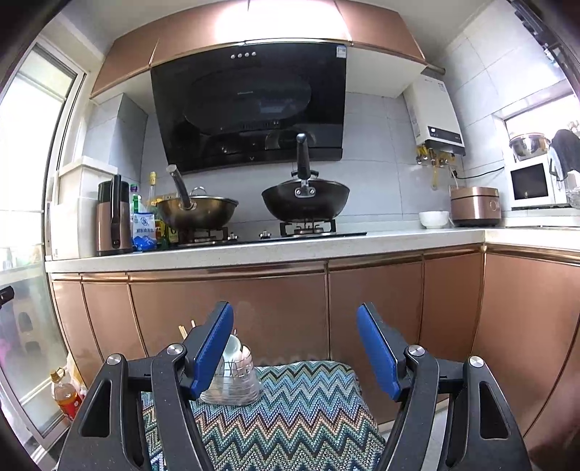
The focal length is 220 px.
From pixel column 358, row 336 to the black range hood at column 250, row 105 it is 91.3 cm.
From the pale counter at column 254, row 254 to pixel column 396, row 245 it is 36.8 cm.
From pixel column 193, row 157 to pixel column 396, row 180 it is 110.4 cm.
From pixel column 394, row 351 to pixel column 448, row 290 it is 69.1 cm.
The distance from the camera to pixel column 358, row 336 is 57.7 cm.
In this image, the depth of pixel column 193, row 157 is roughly 98.2 cm.
